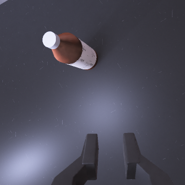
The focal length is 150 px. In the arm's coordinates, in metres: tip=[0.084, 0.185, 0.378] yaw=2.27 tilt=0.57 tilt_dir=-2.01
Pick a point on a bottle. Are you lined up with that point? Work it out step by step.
Bottle: at (71, 50)
Spot straight below the gripper: (135, 107)
Error right in the picture ≈ -0.121 m
Error up in the picture ≈ 0.139 m
Picture right, in the arm's axes = (cos(yaw), sin(yaw)) = (cos(2.27), sin(2.27)) = (-0.644, 0.765)
Picture up, in the arm's axes = (-sin(yaw), cos(yaw)) = (-0.765, -0.644)
Move = error right · picture right + error up · picture up = -0.121 · (-0.644, 0.765) + 0.139 · (-0.765, -0.644) = (-0.028, -0.182) m
Goal = tip + move = (0.084, 0.185) + (-0.028, -0.182) = (0.056, 0.003) m
Length of the move = √((-0.028)² + (-0.182)²) = 0.184 m
Lined up (within 0.02 m)? 0.184 ≥ 0.02, so no
